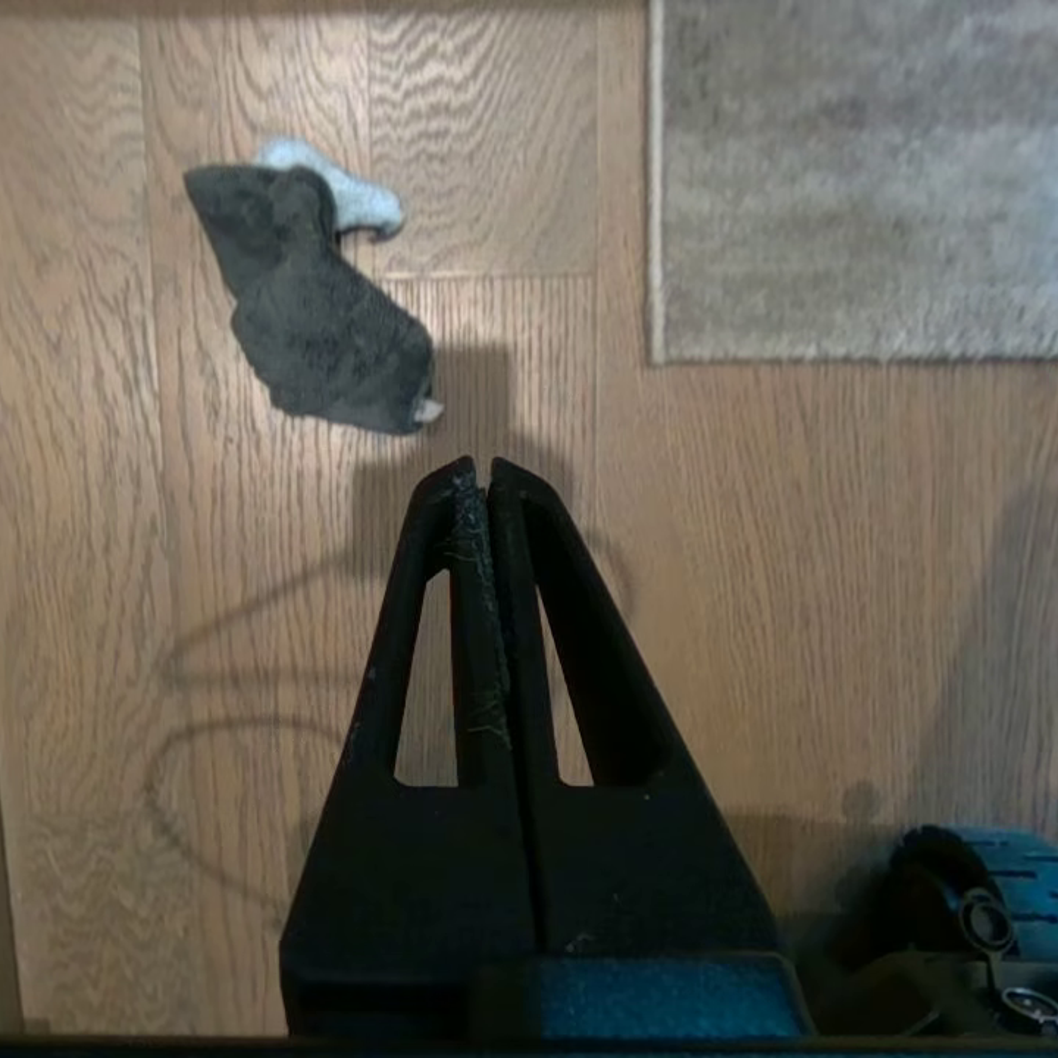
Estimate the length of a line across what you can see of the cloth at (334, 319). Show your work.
Physical size ≈ 16.6 cm
Edge pixels: (274, 140), (372, 431)
Size in pixels = √((372 - 274)² + (431 - 140)²) = 307 px
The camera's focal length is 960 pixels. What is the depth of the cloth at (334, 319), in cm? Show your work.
Depth = focal length · physical size / size in pixels = 960 · 16.6 / 307 = 51.9 cm
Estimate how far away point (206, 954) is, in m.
0.619
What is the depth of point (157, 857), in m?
0.609
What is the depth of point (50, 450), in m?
0.565
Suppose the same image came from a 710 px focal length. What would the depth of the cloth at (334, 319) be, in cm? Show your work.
Depth = focal length · physical size / size in pixels = 710 · 16.6 / 307 = 38.4 cm
